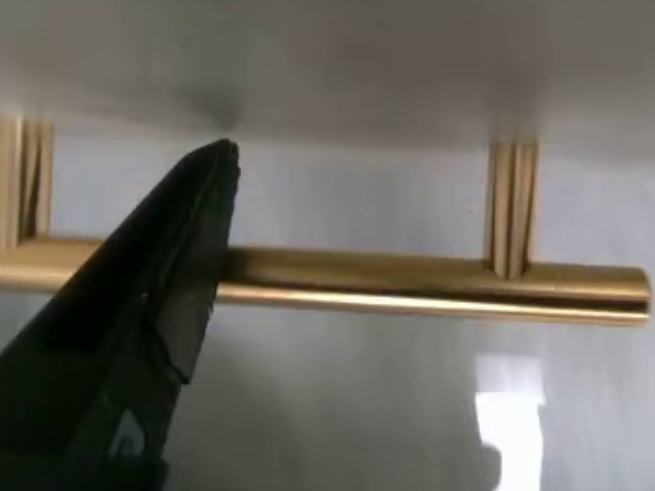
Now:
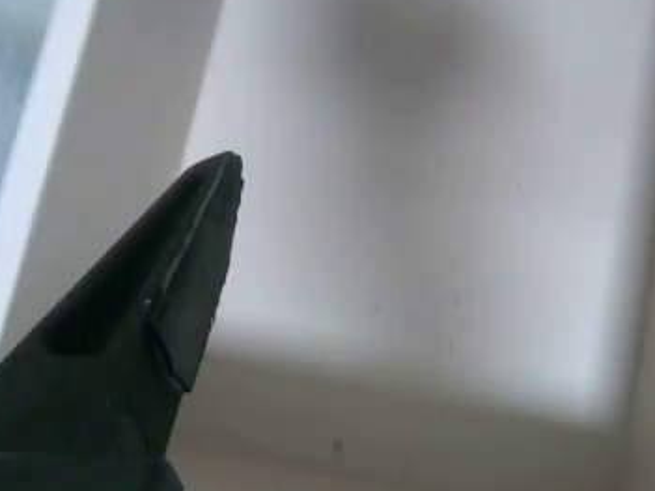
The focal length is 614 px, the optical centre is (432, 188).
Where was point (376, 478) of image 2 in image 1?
out of view
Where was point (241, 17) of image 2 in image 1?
out of view
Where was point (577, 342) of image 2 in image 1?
out of view
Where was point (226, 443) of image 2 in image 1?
out of view
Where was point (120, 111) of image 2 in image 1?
out of view
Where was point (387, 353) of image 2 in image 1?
out of view
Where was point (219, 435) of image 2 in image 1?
out of view
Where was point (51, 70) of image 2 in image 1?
out of view
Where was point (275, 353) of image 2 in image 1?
out of view
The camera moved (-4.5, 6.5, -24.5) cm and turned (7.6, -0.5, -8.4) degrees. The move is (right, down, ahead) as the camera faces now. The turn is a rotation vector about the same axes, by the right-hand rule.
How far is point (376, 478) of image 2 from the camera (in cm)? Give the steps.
Match in image 1: out of view, so can't triangulate
Depth by eye ≈ 38.9 cm
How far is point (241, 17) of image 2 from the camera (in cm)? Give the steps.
Match in image 1: out of view, so can't triangulate
Depth by eye ≈ 42.3 cm
